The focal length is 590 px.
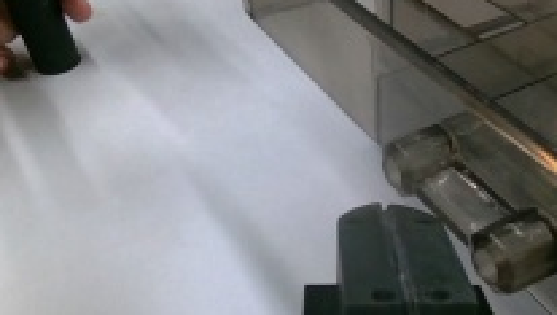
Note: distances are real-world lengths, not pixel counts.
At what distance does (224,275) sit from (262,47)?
0.155 metres

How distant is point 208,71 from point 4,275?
0.142 meters

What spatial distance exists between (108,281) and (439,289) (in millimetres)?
158

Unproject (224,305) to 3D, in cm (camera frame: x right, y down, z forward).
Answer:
(-1.8, 4.9, 19.3)

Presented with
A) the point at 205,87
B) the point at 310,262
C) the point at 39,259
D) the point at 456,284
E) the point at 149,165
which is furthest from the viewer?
the point at 205,87

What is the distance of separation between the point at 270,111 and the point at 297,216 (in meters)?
0.070

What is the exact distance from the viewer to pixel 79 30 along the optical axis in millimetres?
366

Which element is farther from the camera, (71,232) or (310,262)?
(71,232)

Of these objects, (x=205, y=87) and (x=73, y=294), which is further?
(x=205, y=87)

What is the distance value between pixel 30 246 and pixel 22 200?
3.0 centimetres

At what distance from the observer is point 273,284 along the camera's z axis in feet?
0.647

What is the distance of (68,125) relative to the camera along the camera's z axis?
290 millimetres

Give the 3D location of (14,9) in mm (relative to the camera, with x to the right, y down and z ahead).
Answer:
(-128, -71, 307)

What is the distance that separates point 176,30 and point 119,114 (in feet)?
0.262

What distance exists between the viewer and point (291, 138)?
0.257 m

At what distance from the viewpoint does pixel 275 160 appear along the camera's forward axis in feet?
0.812

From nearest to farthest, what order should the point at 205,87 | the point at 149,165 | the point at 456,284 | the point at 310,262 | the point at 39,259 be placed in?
the point at 456,284, the point at 310,262, the point at 39,259, the point at 149,165, the point at 205,87

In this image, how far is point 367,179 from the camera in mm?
231

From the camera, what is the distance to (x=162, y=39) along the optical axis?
0.344 metres

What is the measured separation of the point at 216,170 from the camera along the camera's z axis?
0.248m

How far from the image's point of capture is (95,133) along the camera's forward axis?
0.924 ft

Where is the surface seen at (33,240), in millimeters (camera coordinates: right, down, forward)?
(-93, 32, 231)

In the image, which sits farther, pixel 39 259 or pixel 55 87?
pixel 55 87
